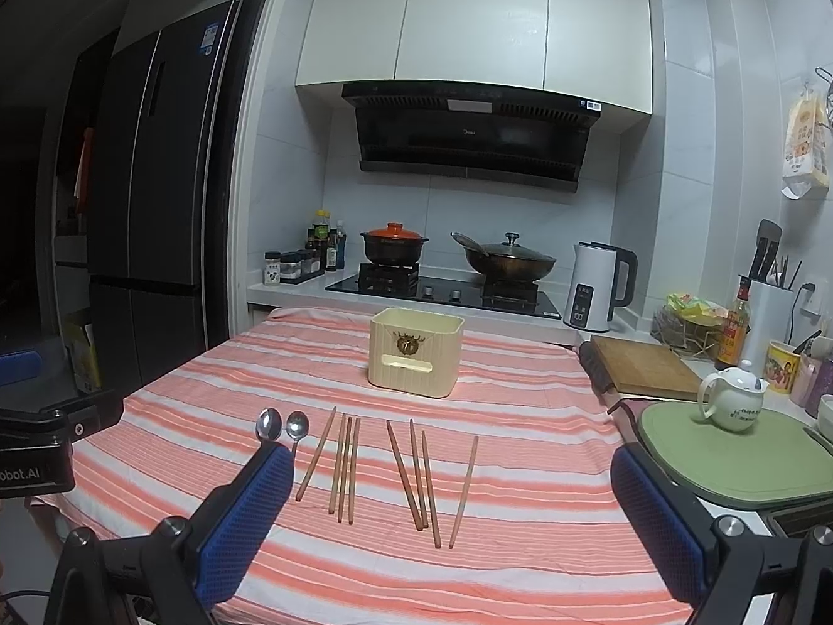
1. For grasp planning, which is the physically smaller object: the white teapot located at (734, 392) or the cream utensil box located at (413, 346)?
The white teapot.
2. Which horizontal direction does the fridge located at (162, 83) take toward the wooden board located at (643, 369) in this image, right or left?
Right.
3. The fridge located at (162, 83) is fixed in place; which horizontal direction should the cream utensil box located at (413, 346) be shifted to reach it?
Left.
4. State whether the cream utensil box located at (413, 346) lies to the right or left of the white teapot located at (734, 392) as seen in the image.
Left.
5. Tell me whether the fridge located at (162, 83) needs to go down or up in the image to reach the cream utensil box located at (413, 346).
Down.
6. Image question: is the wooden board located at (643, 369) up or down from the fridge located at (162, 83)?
Down.
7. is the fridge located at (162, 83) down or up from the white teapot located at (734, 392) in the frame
Up.
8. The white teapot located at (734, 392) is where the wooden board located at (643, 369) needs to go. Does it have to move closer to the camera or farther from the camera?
Closer.
